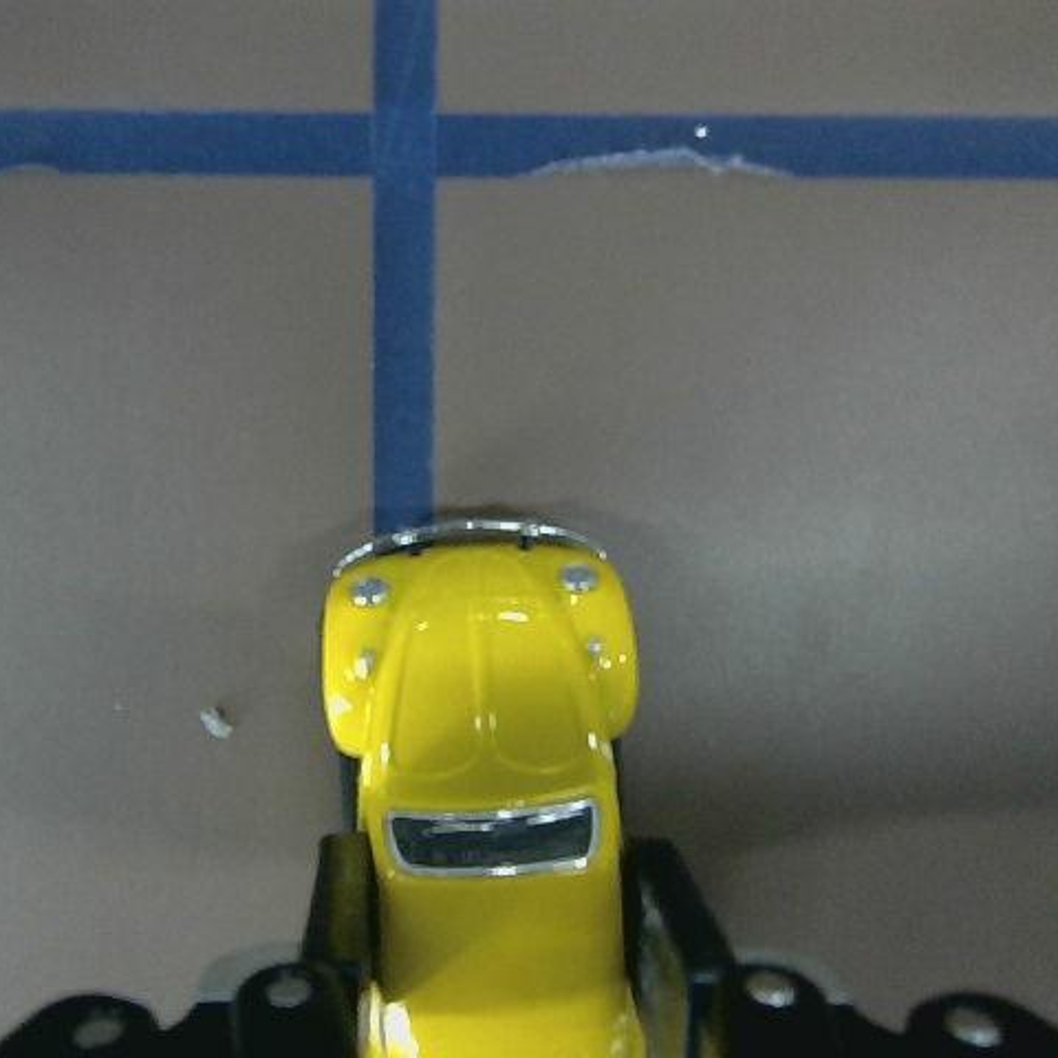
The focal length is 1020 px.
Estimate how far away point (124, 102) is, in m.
0.162
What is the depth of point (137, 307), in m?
0.166
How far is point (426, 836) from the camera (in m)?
0.141
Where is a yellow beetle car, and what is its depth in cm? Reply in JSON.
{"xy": [479, 638], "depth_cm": 14.8}
